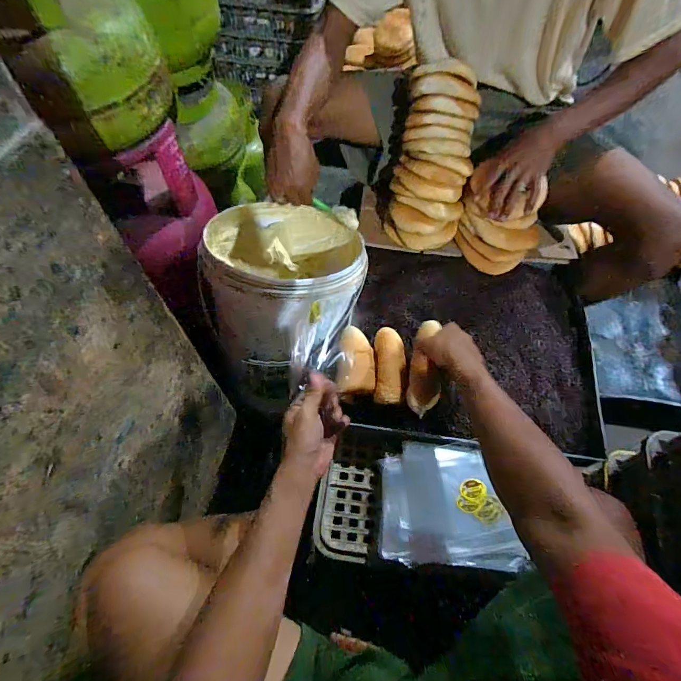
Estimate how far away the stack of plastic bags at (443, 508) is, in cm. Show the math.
Edges: (378, 553), (528, 554)
Physical span ≈ 23.7 cm
Apparent span = sqrt((528 - 378)^2 + (554 - 553)^2) = 150 px
Focal length ≈ 390 px
Depth = focal length * physical span / apparent span = 390 * 23.7 / 150 = 61.6 cm
